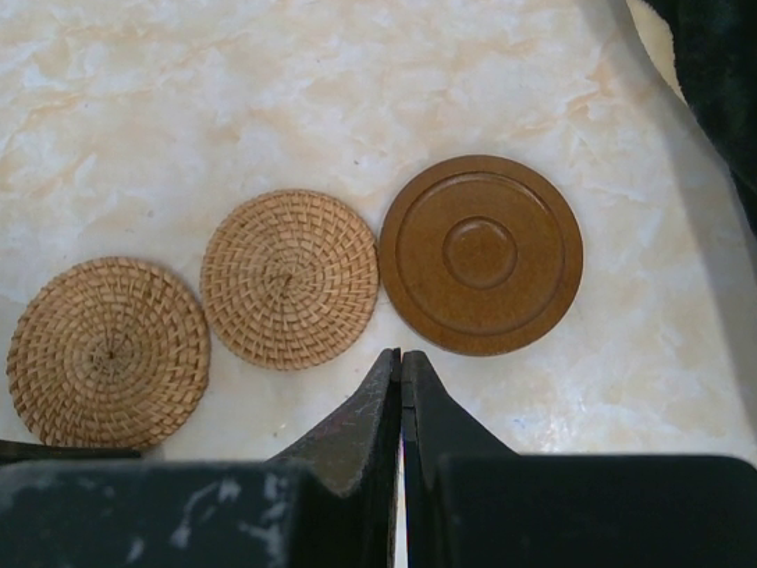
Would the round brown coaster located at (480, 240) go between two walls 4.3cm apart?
No.

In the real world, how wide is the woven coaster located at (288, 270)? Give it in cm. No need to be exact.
My estimate is 10cm.

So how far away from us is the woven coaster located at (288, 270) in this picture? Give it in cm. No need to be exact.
Close to 29cm.

